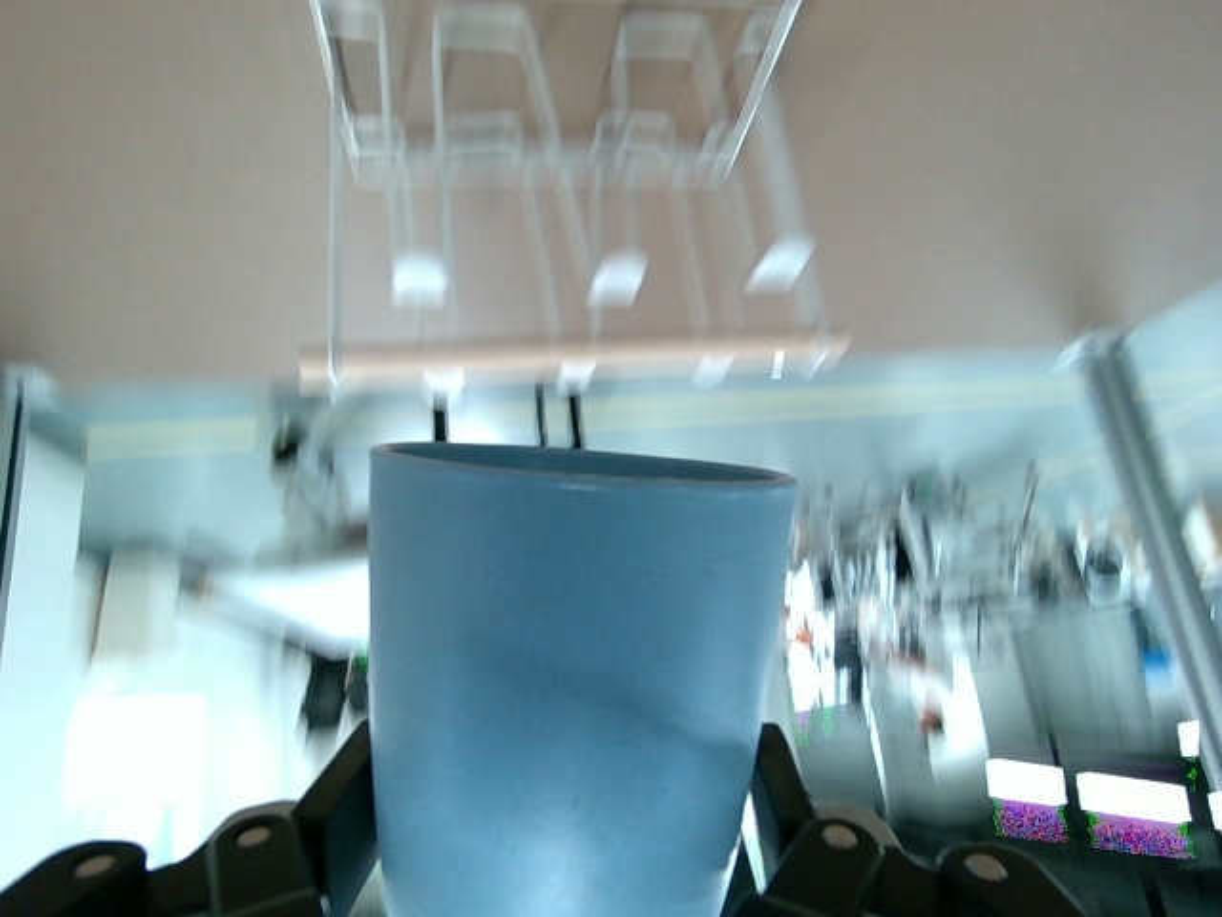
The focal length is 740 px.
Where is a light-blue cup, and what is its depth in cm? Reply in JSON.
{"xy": [583, 669], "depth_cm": 10.9}
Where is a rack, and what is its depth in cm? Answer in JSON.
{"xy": [554, 136], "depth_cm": 43.0}
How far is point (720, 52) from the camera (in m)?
0.388
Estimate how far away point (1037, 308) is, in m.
0.765
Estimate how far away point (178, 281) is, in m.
0.522
